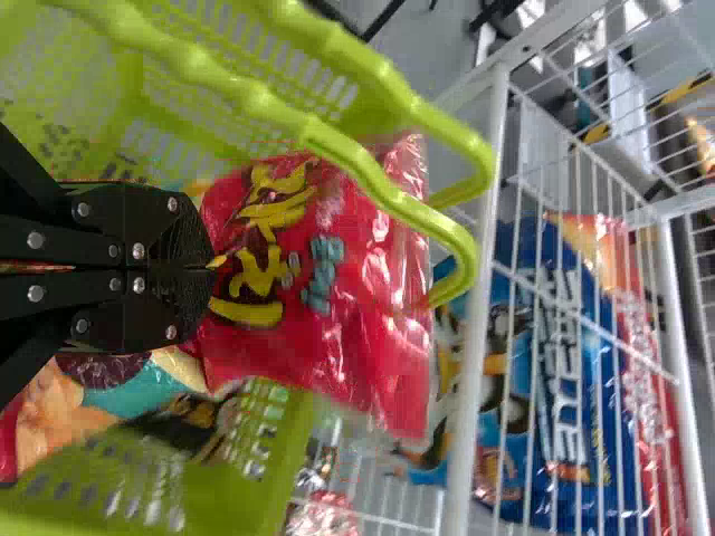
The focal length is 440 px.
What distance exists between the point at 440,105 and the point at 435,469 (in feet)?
1.084

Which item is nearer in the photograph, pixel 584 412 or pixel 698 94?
pixel 584 412

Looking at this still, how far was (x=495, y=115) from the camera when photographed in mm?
321

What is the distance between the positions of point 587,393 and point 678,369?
94 mm

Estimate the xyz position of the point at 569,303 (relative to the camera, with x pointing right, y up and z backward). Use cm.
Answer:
(17.7, -3.2, -37.6)

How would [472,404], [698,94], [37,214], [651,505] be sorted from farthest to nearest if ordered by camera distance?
[698,94]
[651,505]
[472,404]
[37,214]

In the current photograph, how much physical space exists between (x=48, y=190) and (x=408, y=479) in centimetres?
43.9

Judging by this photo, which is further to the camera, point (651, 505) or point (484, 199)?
point (651, 505)

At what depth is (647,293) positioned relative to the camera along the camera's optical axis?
0.400 meters

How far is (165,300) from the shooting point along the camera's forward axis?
0.141 meters

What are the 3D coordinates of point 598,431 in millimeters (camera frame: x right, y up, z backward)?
(189, -134, -350)

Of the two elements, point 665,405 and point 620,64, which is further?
point 620,64

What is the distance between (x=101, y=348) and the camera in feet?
0.381

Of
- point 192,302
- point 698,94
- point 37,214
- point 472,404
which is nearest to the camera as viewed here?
point 37,214

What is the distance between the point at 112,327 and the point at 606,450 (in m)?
0.372

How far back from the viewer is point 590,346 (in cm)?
36.5

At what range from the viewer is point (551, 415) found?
0.353 metres

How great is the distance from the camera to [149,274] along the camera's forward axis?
132mm

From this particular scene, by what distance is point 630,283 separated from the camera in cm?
39.8

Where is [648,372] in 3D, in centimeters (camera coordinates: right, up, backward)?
(24.1, -9.0, -36.7)

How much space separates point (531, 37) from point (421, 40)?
1863mm

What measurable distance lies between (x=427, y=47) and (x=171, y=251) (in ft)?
6.958

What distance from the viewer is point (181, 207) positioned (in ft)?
0.481
